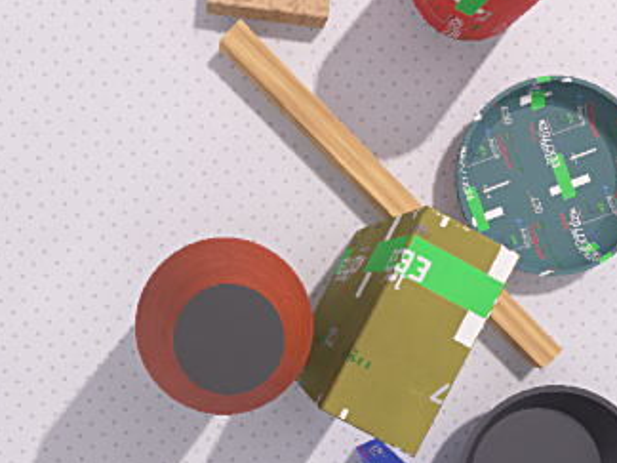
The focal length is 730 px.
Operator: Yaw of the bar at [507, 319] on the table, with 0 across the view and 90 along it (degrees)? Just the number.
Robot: 45
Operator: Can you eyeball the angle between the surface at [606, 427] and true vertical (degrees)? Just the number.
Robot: 31
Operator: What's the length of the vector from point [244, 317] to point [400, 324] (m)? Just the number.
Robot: 0.088
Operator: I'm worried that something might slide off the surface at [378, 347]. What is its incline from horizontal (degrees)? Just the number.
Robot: 0
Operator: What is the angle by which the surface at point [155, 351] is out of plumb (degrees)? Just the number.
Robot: 25
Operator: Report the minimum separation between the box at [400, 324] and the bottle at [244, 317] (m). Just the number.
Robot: 0.014
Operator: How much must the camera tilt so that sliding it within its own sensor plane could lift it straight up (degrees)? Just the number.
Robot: 81
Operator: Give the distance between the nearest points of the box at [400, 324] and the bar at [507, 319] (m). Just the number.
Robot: 0.004
